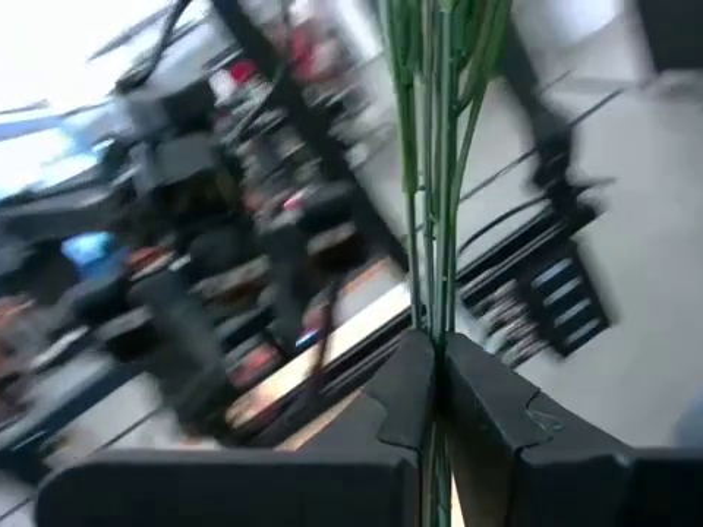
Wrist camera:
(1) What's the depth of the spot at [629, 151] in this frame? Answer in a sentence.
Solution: From the lens, the spot at [629, 151] is about 252.3 cm away.
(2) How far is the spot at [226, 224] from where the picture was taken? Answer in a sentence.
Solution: From the look of it, the spot at [226, 224] is 31.5 cm from the camera.
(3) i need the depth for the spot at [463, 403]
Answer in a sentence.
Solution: The z-distance from the camera to the spot at [463, 403] is 8.0 cm.
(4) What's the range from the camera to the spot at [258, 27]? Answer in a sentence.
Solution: The spot at [258, 27] has a depth from the camera of 49.3 cm.
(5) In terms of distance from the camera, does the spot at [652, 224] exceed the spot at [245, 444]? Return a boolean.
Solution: true
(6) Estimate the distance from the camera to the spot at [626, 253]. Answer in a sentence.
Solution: The camera is separated from the spot at [626, 253] by 193.2 cm.
